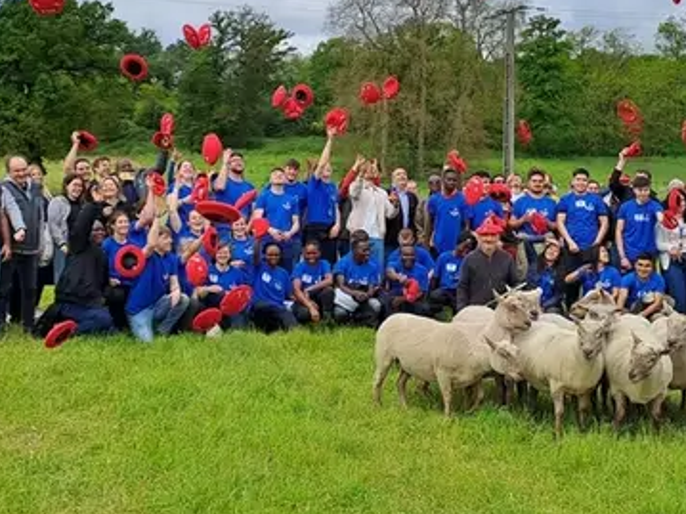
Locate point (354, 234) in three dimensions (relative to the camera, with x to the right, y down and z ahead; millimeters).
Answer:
(159, -335, 12529)

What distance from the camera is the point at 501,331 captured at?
8757mm

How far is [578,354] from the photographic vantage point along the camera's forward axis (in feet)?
26.9

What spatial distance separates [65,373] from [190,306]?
2442 millimetres

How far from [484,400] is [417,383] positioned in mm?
990

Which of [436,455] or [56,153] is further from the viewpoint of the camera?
[56,153]

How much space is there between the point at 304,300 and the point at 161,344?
2.24 meters

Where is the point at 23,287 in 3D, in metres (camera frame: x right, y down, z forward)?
(-4.13, 0.39, 11.40)

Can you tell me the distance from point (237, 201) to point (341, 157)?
3024cm

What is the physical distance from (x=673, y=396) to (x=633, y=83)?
1917 inches

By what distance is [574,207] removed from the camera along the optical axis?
41.4 feet

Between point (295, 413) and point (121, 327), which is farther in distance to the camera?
point (121, 327)

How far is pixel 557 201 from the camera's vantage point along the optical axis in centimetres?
1329

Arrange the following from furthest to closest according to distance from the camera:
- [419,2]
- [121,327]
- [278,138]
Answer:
[278,138]
[419,2]
[121,327]

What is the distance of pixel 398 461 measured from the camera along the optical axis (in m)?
7.39

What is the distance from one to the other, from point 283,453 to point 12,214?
5475 millimetres

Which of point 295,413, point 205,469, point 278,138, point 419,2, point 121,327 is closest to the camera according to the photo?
point 205,469

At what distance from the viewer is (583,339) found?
8044 mm

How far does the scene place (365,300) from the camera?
40.8 feet

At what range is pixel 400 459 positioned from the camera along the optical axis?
7.44m

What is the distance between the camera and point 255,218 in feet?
40.1

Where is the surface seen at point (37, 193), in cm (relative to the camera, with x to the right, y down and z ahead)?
(-394, -82, 1128)
